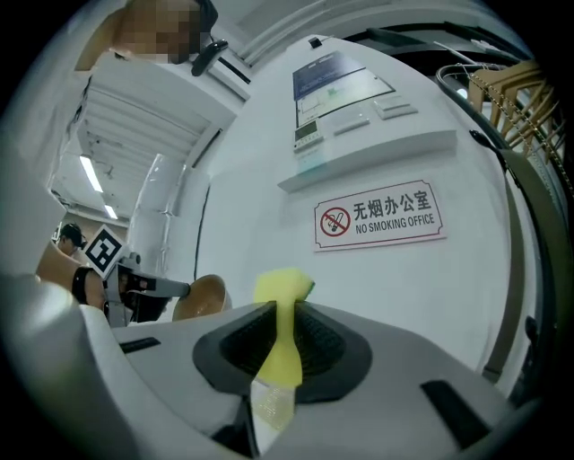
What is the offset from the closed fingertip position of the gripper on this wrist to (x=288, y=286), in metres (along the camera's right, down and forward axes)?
(0.007, -0.006, 0.007)

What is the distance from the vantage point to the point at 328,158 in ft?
0.883

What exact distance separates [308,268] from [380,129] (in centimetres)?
33.5

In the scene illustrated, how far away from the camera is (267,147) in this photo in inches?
19.86

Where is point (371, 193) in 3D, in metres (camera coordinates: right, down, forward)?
(0.171, -0.079, 0.246)

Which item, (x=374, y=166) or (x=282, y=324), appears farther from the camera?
(x=374, y=166)

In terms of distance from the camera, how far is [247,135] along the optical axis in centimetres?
67.4

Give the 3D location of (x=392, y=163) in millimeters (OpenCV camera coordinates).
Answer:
(220, -145, 227)

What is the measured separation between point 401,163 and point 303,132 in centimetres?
25.6

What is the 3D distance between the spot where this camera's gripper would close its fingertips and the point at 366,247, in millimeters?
202

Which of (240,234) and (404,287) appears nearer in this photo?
(404,287)

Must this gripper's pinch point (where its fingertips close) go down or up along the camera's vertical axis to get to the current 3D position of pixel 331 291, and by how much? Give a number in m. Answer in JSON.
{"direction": "down", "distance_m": 0.066}

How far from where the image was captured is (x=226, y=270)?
476mm

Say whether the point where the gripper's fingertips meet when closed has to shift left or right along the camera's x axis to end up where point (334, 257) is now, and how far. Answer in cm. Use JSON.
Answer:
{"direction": "right", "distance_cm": 10.3}

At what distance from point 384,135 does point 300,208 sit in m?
0.251

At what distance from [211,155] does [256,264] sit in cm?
124.1

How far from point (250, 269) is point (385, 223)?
37.1cm

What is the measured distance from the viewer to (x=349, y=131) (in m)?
0.250

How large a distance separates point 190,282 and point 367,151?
0.886m

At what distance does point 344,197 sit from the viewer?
0.280 m

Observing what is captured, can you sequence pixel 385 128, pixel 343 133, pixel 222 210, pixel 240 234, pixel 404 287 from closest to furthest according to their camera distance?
pixel 404 287 < pixel 385 128 < pixel 343 133 < pixel 240 234 < pixel 222 210

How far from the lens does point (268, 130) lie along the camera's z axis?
54.1 cm

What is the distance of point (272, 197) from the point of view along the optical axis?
1.375 feet

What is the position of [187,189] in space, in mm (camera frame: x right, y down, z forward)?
(-588, -253, 667)

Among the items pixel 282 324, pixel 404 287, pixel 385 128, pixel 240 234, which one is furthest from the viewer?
pixel 240 234

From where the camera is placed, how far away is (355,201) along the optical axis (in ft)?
0.865

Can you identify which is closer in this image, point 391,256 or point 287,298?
point 287,298
